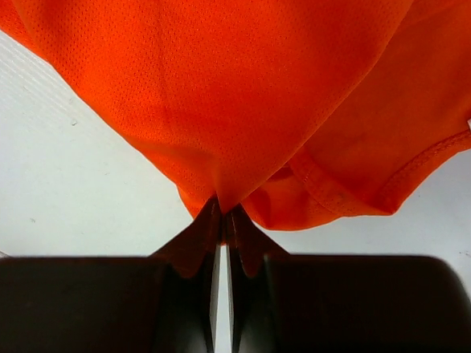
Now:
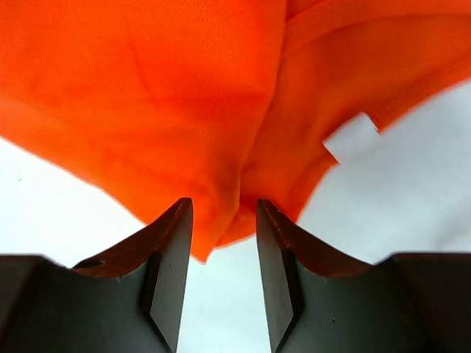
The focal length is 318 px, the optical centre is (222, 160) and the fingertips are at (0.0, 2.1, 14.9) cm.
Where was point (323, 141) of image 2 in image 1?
[468, 120]
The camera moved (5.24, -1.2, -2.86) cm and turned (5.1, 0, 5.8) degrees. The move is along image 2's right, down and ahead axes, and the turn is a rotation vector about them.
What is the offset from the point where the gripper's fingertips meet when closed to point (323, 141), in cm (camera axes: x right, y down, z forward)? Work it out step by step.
Match in image 1: (468, 120)
Lens distortion: small
Without the rotation = (468, 120) rotated by (-5.1, 0, -5.8) degrees = (462, 124)
Parallax in x = 462 - 323 = 139 px
Pixels from centre = 462 - 222 = 240 px
Depth = (focal length * move right - pixels from centre * move ahead) / parallax = (318 * 5.24 - 240 * (-2.86)) / 139 = (1666.32 - (-686.4)) / 139 = 2352.72 / 139 = 16.9 cm
Right of the camera = (x - centre x) * depth / focal length = (323 - 222) * 16.9 / 318 = 5.4 cm
Down from the camera = (y - centre y) * depth / focal length = (141 - 160) * 16.9 / 318 = -1.0 cm
Offset = (right, down, depth) - fingertips = (5.4, -1.0, 16.9) - (0.0, 2.1, 14.9) = (5.4, -3.1, 2.0) cm
Between the fingers? no
